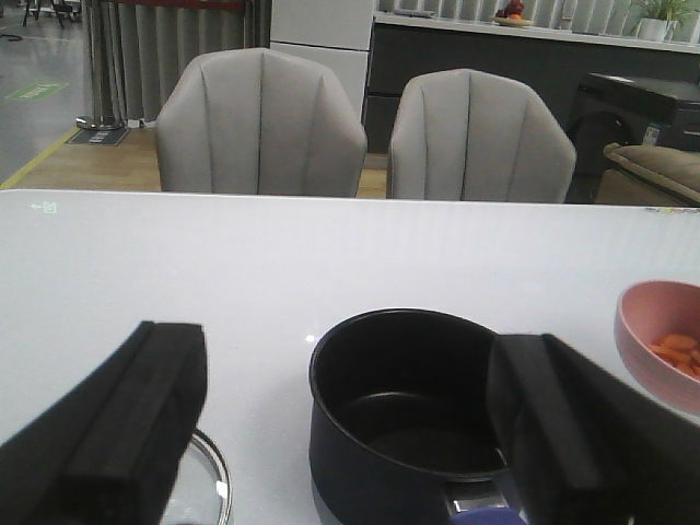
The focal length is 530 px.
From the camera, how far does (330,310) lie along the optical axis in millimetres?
597

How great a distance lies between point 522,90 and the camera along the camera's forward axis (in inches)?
54.54

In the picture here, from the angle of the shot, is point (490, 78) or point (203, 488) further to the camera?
point (490, 78)

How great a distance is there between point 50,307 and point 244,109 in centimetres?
83.4

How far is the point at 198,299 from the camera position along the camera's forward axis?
59.1 centimetres

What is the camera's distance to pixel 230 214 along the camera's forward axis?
80.3 centimetres

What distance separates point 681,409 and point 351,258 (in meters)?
0.414

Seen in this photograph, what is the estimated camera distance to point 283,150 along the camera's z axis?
4.339ft

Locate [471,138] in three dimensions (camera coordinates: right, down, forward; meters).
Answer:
(0.312, -0.257, 1.386)

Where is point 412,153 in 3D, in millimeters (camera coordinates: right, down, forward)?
(149, -203, 1288)

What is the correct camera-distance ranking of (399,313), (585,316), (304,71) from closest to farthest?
(399,313)
(585,316)
(304,71)

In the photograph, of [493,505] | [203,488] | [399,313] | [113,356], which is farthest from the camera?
[399,313]

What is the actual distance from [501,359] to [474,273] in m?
0.630

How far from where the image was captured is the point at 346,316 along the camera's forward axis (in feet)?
1.932

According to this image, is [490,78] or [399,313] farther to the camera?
[490,78]

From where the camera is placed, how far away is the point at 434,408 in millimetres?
457

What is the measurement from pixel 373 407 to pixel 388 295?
200 millimetres

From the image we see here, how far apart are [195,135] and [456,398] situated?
0.967 metres

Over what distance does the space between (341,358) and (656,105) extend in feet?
6.238

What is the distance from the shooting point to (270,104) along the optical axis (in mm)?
1309

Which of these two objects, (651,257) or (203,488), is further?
(651,257)

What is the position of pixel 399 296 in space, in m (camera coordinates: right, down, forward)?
(0.058, 0.070, 0.640)

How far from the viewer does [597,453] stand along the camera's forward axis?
78 millimetres
